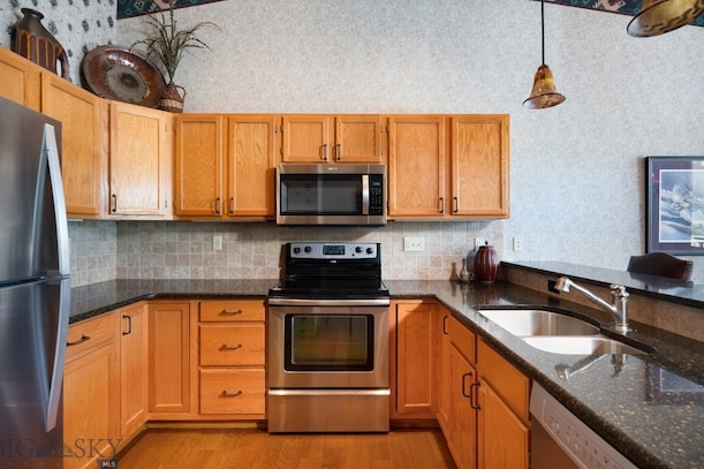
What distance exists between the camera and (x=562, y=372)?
945 mm

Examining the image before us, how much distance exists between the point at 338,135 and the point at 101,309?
5.65 ft

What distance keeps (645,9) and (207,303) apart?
245 centimetres

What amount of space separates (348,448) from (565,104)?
2991 mm

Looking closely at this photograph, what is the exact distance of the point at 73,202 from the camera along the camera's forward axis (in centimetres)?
196

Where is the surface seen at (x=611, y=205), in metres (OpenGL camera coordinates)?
(2.10, 0.23, -2.87)

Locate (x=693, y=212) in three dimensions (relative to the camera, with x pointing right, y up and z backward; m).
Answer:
(2.75, 0.18, -2.86)

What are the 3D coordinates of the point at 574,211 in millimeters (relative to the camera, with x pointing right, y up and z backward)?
(1794, 186, -2860)

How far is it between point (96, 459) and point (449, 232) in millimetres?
2569

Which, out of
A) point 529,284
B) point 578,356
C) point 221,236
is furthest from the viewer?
point 221,236

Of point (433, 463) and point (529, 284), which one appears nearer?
point (433, 463)

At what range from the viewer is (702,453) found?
60 cm

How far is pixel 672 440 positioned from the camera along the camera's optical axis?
25.1 inches

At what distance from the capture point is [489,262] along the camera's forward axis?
2.56m

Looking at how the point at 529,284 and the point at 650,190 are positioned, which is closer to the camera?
the point at 529,284

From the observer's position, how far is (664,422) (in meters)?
0.70

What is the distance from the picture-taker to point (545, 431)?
101 centimetres

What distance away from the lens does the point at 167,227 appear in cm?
275

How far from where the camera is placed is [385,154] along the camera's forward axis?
2472mm

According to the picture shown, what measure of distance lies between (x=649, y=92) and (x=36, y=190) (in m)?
4.02

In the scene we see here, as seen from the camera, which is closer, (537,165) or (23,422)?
(23,422)

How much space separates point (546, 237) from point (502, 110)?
1085 mm

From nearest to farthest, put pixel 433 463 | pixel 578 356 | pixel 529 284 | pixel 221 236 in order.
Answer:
pixel 578 356
pixel 433 463
pixel 529 284
pixel 221 236
